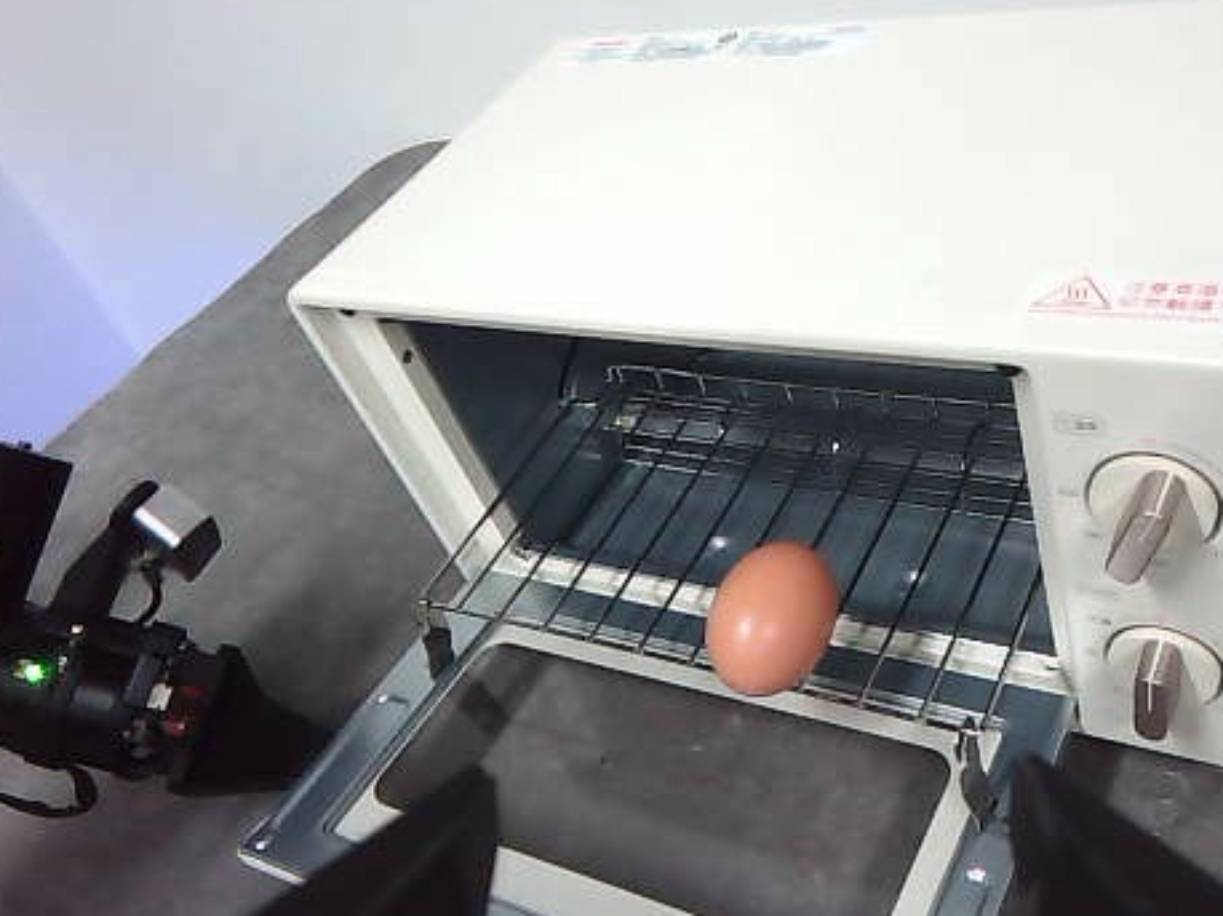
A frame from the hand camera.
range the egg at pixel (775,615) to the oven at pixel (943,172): 159 mm.
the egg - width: 44 mm.
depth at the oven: 396 mm.
